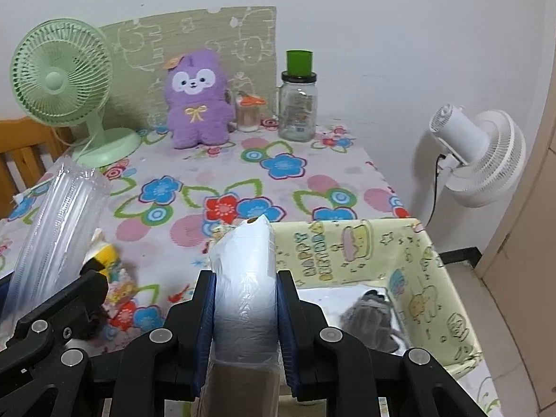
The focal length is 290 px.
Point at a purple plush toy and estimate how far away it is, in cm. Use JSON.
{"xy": [196, 100], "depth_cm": 55.8}
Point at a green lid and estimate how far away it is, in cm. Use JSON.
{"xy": [299, 63], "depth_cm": 50.5}
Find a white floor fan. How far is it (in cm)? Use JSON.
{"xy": [478, 157], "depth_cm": 55.3}
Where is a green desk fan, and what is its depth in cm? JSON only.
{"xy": [66, 90], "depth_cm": 42.0}
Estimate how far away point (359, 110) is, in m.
0.697
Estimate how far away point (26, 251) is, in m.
0.101
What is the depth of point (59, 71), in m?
0.391
